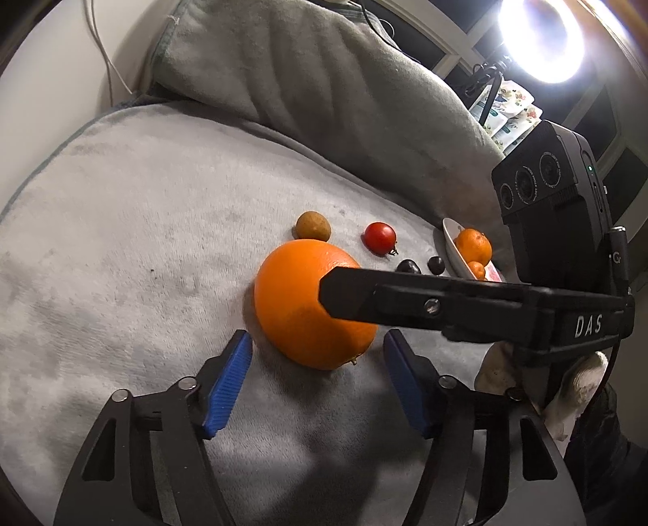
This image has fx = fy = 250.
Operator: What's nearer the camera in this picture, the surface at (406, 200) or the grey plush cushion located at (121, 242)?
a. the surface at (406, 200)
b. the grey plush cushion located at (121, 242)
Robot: b. the grey plush cushion located at (121, 242)
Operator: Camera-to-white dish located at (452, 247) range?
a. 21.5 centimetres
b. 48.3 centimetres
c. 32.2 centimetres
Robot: c. 32.2 centimetres
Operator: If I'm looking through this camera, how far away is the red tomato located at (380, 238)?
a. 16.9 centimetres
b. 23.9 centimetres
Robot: b. 23.9 centimetres
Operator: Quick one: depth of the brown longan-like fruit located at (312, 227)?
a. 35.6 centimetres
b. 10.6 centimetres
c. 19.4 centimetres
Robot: c. 19.4 centimetres
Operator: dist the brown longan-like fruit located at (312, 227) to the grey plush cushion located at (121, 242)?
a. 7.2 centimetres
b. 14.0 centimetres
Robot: b. 14.0 centimetres
